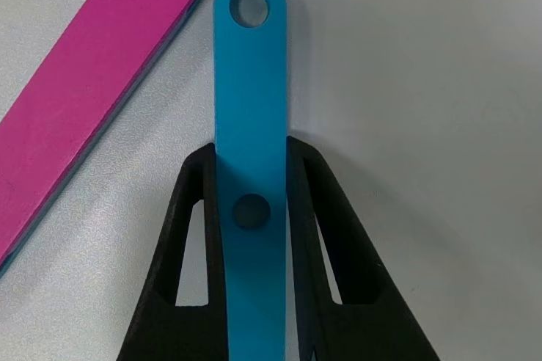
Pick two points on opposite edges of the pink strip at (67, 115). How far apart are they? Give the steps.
True span ≈ 2.0 cm
Endpoints: (26, 86), (95, 135)
Span in the image = √((95 - 26)² + (135 - 86)²) = 85 px
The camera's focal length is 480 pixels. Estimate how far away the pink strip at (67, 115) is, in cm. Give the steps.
Depth = focal length × true span / span in the image = 480 × 2.0 / 85 = 11.3 cm
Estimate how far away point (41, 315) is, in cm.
12.8
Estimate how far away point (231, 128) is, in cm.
11.6
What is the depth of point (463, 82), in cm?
12.1
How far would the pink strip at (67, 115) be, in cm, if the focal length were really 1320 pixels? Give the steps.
Depth = focal length × true span / span in the image = 1320 × 2.0 / 85 = 31.1 cm
